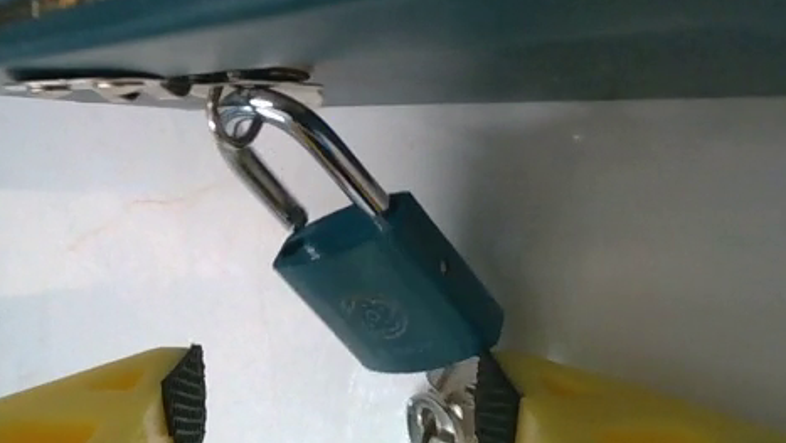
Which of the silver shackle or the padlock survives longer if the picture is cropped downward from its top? the padlock
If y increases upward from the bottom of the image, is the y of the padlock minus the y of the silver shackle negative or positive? negative
